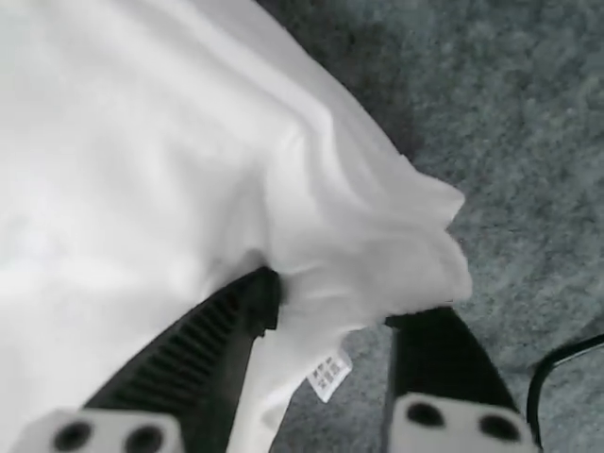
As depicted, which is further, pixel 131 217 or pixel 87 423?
pixel 131 217

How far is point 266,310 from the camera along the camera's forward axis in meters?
0.127

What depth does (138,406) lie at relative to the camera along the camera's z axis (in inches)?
3.16

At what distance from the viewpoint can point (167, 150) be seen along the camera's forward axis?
4.96 inches

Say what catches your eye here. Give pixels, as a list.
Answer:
- small label [326, 377]

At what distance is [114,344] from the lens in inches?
6.17

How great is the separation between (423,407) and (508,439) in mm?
14

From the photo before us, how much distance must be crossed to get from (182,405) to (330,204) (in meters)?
0.067

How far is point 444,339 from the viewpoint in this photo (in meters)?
0.099

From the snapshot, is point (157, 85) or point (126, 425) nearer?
point (126, 425)

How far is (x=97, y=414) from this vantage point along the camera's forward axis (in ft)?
0.249

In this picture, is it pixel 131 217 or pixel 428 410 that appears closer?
pixel 428 410

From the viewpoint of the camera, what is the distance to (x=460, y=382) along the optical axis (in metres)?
0.087

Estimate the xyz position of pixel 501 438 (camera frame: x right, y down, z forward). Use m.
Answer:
(0.035, 0.037, 0.073)

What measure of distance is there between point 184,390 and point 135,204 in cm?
6.8

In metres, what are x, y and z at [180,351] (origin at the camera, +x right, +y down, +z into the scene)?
(-0.026, 0.029, 0.096)

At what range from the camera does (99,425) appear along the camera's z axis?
7.4cm
